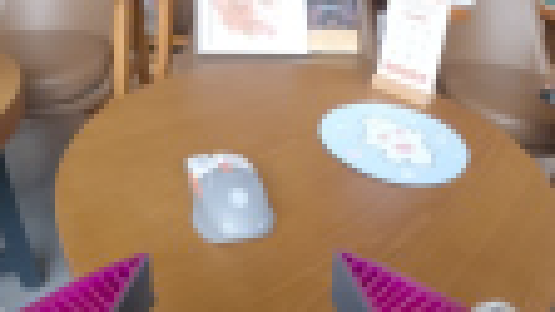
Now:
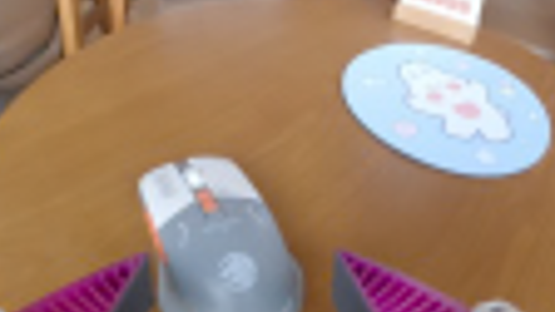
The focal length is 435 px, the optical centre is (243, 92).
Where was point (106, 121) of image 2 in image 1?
[163, 131]
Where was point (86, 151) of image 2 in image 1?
[150, 146]
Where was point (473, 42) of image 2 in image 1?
[428, 105]
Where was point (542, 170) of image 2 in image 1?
[450, 186]
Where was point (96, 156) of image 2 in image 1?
[156, 149]
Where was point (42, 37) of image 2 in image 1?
[97, 76]
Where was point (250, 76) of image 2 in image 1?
[259, 115]
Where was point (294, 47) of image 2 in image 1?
[292, 99]
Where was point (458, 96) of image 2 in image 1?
[400, 138]
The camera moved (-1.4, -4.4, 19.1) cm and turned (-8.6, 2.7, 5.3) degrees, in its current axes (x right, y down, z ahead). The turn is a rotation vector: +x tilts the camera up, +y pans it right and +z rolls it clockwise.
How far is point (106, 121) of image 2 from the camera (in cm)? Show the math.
Match in image 1: (163, 131)
Lens distortion: small
With the camera's turn undone = (163, 131) rotated by (8.6, -2.7, -5.3) degrees = (143, 74)
Disparity in y = 74 - 121 = -47 px
Pixels from centre = 74 - 92 = -18 px
Depth = (focal length * move down - pixels from centre * move ahead) / disparity = (435 * (-4.4) - (-18) * 19.1) / (-47) = (-1914 - (-343.8)) / (-47) = -1570.2 / (-47) = 33.4 cm
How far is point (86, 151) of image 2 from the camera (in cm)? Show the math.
Match in image 1: (150, 146)
Lens distortion: too large to triangulate
Depth ≈ 30.0 cm
